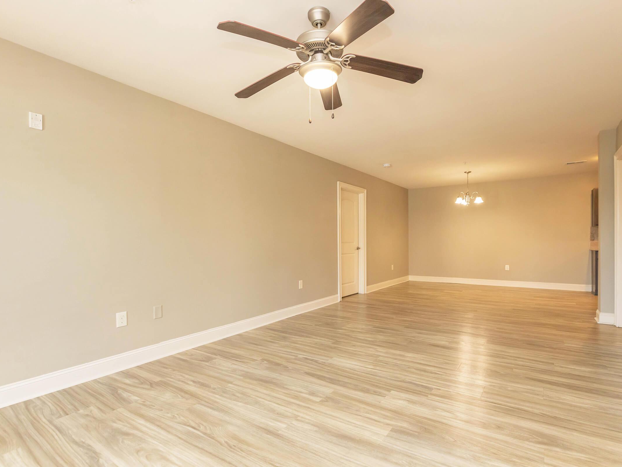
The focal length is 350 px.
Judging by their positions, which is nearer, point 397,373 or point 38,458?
point 38,458

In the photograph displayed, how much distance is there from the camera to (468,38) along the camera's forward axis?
2.25 meters

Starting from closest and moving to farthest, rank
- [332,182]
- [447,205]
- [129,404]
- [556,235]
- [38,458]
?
1. [38,458]
2. [129,404]
3. [332,182]
4. [556,235]
5. [447,205]

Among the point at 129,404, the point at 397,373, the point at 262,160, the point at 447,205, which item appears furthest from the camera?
the point at 447,205

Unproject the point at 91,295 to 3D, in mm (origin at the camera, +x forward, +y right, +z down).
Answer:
(2807, -1734, 491)

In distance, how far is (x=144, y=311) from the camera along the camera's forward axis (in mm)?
3163

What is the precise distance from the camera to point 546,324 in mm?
4173

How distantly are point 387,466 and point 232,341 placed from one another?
241cm

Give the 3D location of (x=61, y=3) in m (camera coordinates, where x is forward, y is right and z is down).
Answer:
(2.03, -1.42, -1.31)

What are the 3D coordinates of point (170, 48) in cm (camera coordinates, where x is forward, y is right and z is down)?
(245, -98, -129)

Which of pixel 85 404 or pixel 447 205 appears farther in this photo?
pixel 447 205

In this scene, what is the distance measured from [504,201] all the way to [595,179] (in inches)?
65.3

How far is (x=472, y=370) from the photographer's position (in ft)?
9.08

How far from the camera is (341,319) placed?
466 cm

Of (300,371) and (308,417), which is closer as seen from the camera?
(308,417)

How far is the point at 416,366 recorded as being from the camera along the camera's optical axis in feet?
9.45

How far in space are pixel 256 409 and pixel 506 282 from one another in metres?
7.13

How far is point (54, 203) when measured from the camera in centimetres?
262

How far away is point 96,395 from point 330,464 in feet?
5.91

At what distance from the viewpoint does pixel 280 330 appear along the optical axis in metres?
4.13

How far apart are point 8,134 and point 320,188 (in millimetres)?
3744

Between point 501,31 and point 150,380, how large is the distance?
3.51 metres

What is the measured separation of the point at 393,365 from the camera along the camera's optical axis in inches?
115
